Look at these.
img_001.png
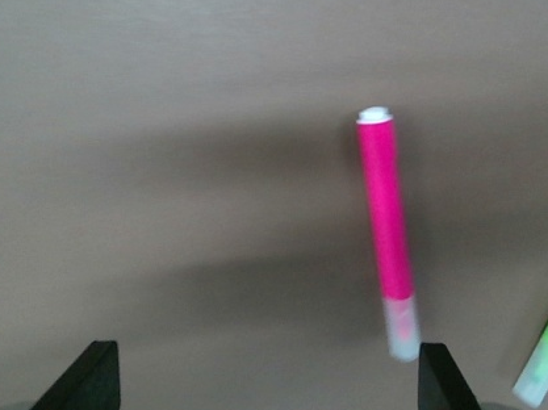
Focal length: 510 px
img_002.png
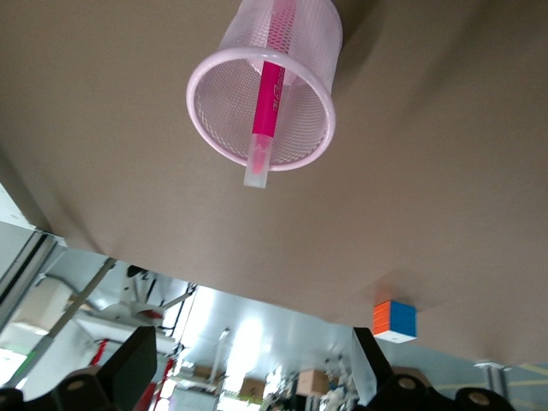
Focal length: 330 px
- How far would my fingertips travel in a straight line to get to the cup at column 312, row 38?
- 16.0 centimetres
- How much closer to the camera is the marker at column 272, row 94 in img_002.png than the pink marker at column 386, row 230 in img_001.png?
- 3.9 centimetres
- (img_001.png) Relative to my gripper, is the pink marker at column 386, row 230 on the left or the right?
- right
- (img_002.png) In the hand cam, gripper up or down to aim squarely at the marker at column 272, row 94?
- up
